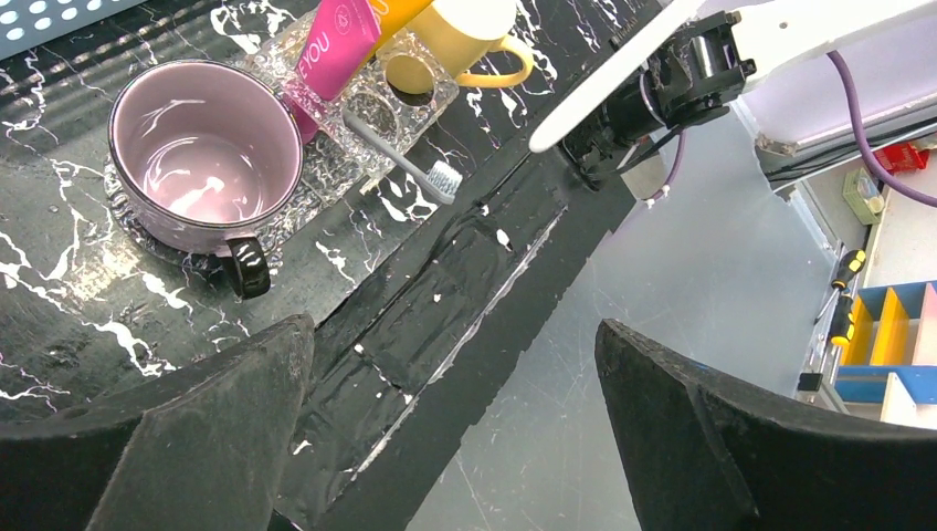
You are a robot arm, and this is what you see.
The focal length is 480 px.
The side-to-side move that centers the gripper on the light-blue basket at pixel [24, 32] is 24.0 cm to the left.
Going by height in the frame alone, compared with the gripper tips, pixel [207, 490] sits lower.
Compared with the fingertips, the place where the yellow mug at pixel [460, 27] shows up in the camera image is higher.
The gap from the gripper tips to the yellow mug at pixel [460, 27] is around 24.3 cm.
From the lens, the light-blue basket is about 26.3 cm away.
